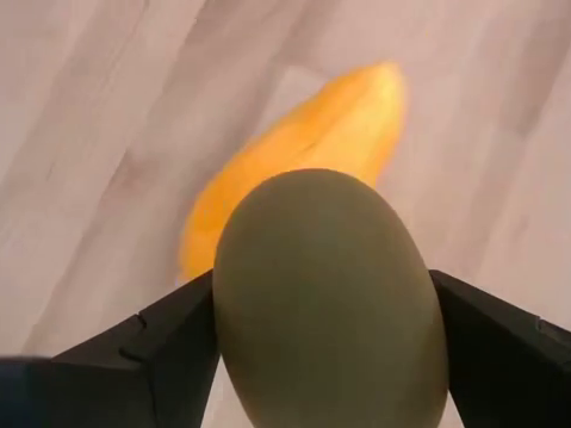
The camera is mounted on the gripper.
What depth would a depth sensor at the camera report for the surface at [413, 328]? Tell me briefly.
It's roughly 81 millimetres from the lens.
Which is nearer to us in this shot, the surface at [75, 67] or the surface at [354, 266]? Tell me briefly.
The surface at [354, 266] is closer.
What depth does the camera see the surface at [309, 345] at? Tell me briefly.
Its depth is about 79 millimetres.
